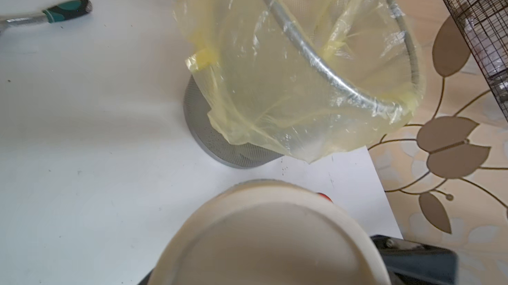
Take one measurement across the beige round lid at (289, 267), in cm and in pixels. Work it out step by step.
True size ≈ 7.3 cm
Endpoints: (156, 267), (384, 267)
Apparent size = 384 - 156 = 228 px
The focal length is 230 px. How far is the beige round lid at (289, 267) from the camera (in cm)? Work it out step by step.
Depth = focal length · true size / apparent size = 230 · 7.3 / 228 = 7.4 cm
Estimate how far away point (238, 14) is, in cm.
18.3
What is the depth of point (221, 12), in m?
0.19
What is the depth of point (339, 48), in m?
0.36
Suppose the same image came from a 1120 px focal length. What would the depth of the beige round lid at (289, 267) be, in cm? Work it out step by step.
Depth = focal length · true size / apparent size = 1120 · 7.3 / 228 = 35.9 cm
